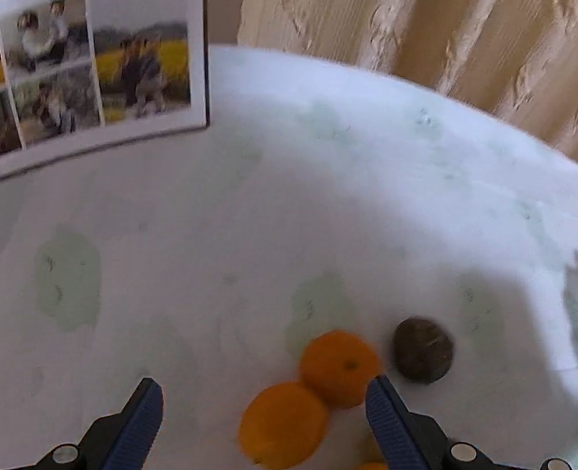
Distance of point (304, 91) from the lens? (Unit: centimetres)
approx. 32.2 cm
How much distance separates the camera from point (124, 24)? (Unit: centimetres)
approx. 19.5 cm
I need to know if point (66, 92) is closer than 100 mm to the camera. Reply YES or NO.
NO
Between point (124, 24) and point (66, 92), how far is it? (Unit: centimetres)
approx. 6.3 cm
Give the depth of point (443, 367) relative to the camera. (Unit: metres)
approx. 0.176 m
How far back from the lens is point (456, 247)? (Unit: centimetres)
approx. 25.3 cm
